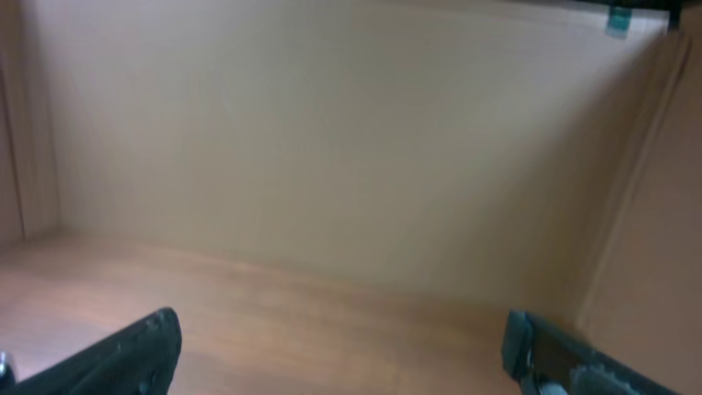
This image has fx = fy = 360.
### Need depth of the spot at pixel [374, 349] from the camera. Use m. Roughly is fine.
0.77

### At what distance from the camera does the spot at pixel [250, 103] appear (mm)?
951

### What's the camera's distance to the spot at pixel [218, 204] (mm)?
1043

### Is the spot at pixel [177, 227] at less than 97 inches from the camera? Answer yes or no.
yes

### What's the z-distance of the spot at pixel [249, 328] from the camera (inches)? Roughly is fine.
31

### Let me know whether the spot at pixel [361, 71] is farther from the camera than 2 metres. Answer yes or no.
no

